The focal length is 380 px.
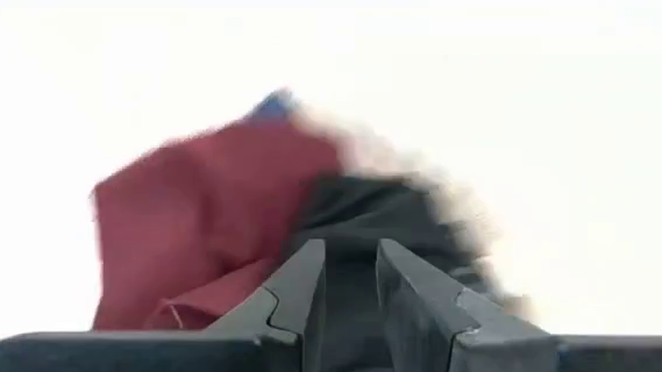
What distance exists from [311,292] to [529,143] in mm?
407

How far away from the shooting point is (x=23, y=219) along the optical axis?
395mm

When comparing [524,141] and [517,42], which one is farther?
[517,42]

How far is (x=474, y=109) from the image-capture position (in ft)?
1.426

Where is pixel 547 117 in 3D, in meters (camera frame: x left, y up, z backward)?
(-0.240, 0.075, -0.424)

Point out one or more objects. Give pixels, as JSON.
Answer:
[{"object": "maroon garment", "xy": [196, 229]}]

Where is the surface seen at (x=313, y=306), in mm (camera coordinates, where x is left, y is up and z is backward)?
(3, -22, -69)

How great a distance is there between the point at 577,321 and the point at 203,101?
1.488ft

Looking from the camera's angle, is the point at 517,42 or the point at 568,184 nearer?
the point at 568,184

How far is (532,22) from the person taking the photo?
494 millimetres

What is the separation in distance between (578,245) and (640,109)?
0.626ft

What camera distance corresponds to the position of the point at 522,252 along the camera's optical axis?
0.352m

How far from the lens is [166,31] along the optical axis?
53.7cm

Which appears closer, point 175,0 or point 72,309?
point 72,309

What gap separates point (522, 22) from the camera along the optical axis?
49.5 centimetres

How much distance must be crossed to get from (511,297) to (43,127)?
1.851 feet

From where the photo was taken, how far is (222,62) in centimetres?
49.9

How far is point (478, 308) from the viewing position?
0.218 ft
